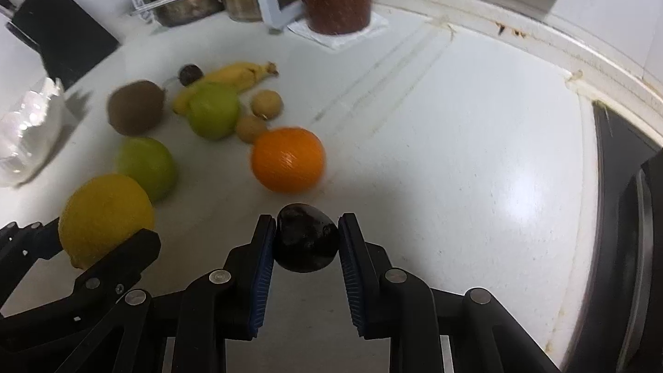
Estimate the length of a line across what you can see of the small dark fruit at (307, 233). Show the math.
Actual size ~ 2.8 cm
Edge pixels: (302, 272), (311, 205)
Size in the image = sqrt((311 - 302)**2 + (272 - 205)**2) = 68 px
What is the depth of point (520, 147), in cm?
18.8
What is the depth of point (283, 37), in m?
0.35
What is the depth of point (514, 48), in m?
0.28
